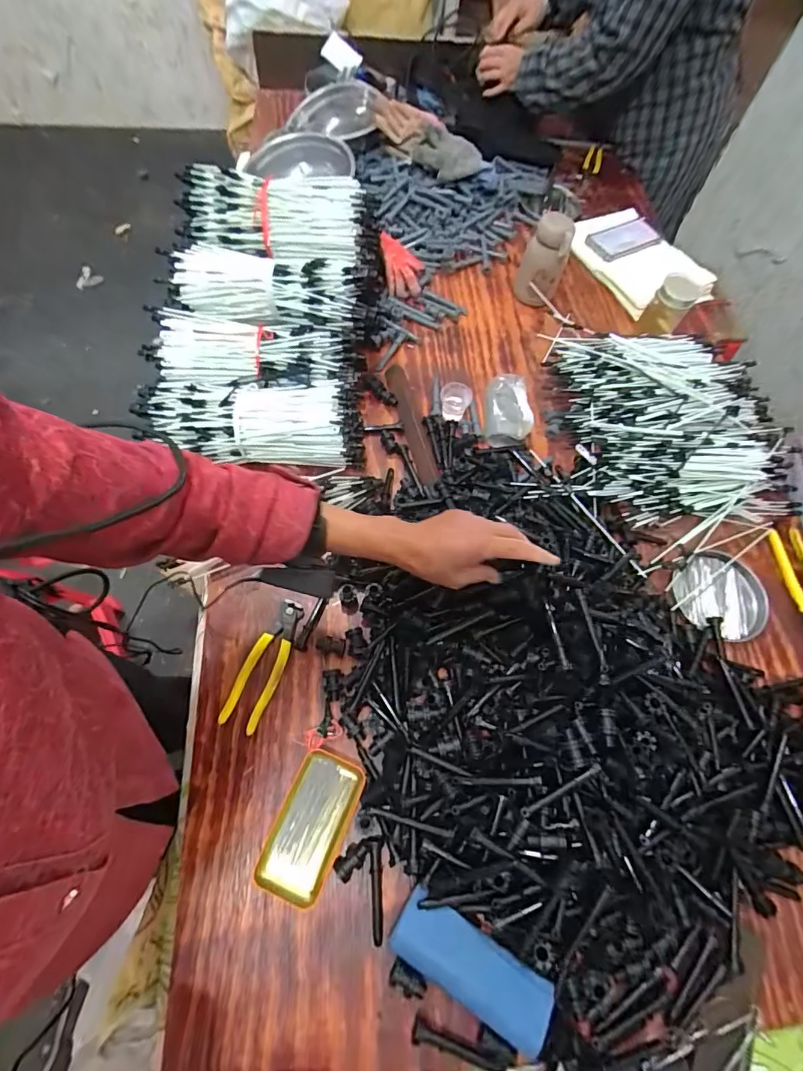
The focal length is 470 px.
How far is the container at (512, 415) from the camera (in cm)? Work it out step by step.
Edges: (509, 374), (509, 446)
Real size across the line of sight: about 11.7 cm
Size in pixels = 446 - 374 = 72 px
Depth = focal length * real size / size in pixels = 470 * 11.7 / 72 = 76.4 cm
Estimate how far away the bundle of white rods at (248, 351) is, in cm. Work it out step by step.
Edges: (153, 342), (350, 369)
Real size across the line of sight: about 29.9 cm
Size in pixels = sqrt((350 - 153)^2 + (369 - 342)^2) = 199 px
Depth = focal length * real size / size in pixels = 470 * 29.9 / 199 = 70.6 cm
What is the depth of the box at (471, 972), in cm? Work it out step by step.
Edges: (397, 917), (548, 1032)
Real size across the line of sight: about 19.2 cm
Size in pixels = sqrt((548 - 397)^2 + (1032 - 917)^2) = 190 px
Depth = focal length * real size / size in pixels = 470 * 19.2 / 190 = 47.5 cm
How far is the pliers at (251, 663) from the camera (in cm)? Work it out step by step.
Edges: (302, 607), (245, 732)
Real size across the line of sight: about 17.6 cm
Size in pixels = sqrt((302 - 245)^2 + (732 - 607)^2) = 137 px
Depth = focal length * real size / size in pixels = 470 * 17.6 / 137 = 60.4 cm
